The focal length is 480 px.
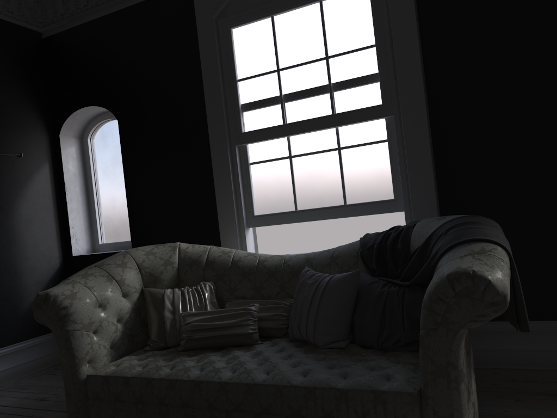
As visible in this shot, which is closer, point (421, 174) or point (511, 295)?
point (511, 295)

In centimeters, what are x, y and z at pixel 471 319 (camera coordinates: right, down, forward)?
(78, 41, 195)

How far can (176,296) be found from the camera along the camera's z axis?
11.1ft

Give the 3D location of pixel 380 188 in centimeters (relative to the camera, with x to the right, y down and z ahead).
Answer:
(79, -23, 374)

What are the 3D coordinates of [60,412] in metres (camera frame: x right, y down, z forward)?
(-1.59, 1.42, 3.53)

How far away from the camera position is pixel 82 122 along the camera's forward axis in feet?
17.5

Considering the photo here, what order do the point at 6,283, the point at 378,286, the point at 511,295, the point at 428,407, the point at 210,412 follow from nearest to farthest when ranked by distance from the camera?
the point at 428,407 → the point at 511,295 → the point at 210,412 → the point at 378,286 → the point at 6,283

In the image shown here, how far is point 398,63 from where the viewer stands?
353 cm

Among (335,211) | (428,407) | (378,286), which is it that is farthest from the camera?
(335,211)

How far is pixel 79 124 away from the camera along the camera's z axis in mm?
5325

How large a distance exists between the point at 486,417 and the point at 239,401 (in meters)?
1.39

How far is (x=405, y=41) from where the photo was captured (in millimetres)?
3502

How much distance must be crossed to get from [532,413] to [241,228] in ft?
8.21

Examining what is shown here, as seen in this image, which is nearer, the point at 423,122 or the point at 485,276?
the point at 485,276

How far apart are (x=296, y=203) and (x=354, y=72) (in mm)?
1136

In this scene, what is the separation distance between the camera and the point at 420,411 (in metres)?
2.09

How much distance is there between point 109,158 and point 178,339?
2868 millimetres

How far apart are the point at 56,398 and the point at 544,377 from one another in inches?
142

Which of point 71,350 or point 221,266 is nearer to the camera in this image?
point 71,350

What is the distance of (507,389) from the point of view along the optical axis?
9.96ft

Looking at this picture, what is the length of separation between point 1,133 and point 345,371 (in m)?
4.12

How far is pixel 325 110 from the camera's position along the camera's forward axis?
12.6ft

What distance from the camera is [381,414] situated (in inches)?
84.1
